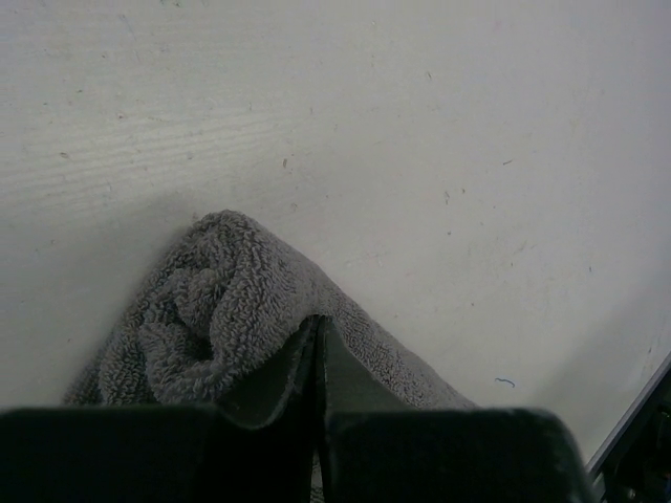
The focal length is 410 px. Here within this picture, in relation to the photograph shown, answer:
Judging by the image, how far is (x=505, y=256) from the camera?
257 mm

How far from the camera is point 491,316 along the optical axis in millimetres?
250

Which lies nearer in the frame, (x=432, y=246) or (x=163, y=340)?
(x=163, y=340)

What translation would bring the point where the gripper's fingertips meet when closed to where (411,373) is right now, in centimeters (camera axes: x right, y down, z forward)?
(3.7, 2.5, 2.2)

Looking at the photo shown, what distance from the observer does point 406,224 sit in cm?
20.7

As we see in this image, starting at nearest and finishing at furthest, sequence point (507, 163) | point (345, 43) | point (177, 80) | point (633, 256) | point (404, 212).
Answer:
point (177, 80), point (345, 43), point (404, 212), point (507, 163), point (633, 256)

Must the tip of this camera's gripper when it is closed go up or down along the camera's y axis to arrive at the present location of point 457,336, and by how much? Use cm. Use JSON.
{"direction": "down", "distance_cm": 2.2}

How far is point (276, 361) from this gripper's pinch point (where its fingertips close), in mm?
49

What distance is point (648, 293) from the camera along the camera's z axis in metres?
0.39

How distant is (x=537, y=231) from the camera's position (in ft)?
0.91

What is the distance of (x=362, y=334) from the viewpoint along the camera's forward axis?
0.523 ft

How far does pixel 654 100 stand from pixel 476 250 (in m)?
0.30

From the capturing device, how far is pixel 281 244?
0.471 feet

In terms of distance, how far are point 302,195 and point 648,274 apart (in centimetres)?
38.6

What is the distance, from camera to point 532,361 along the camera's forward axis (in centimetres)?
27.9

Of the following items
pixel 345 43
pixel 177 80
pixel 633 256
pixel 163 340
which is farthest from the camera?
pixel 633 256

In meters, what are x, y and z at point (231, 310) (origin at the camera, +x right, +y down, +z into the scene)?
(-0.032, 0.016, 0.119)

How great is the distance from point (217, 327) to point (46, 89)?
0.09 metres

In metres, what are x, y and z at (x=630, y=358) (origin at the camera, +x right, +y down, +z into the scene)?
(0.269, 0.097, 0.377)

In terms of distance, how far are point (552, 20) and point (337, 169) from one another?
0.21 m

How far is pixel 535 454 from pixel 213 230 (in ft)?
0.40

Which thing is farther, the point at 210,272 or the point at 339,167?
the point at 339,167

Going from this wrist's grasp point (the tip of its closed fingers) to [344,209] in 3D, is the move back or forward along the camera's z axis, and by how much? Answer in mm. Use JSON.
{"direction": "forward", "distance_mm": 37}

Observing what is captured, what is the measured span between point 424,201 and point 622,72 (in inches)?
10.52

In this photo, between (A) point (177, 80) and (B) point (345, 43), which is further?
(B) point (345, 43)

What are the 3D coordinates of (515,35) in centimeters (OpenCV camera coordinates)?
(10.9, -13.9, 25.5)

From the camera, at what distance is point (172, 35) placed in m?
0.14
